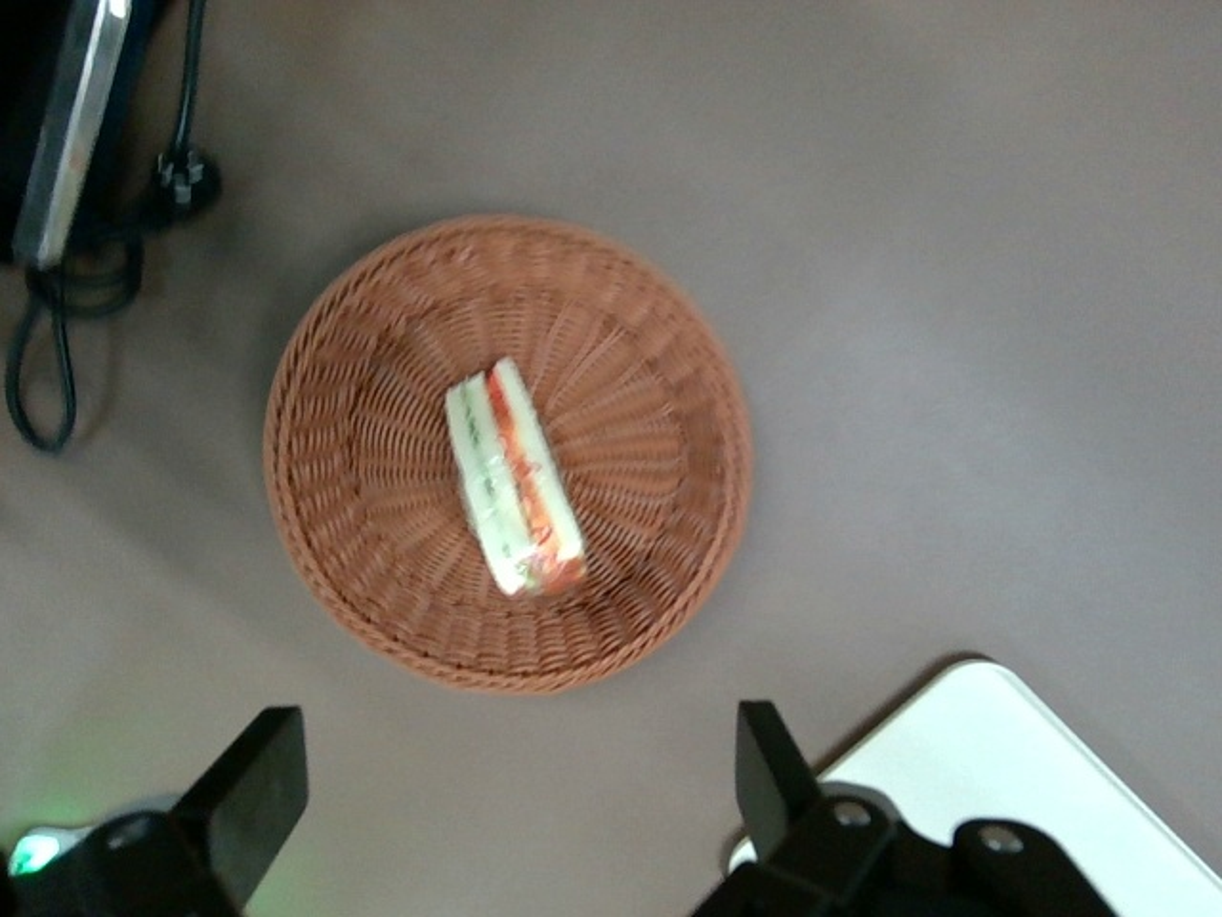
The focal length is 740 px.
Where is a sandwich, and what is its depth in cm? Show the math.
Position in the image: (514, 480)
Edges: (466, 498), (554, 466)
Size in the image = √((554 - 466)² + (498 - 466)²) = 94 px
Real size ≈ 5.2 cm
Distance = focal length · real size / size in the image = 740 · 5.2 / 94 = 40.9 cm
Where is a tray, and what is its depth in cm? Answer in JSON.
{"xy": [993, 746], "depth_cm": 53.5}
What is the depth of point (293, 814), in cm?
14.2
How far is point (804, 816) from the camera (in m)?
0.107
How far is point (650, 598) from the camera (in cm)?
48.2
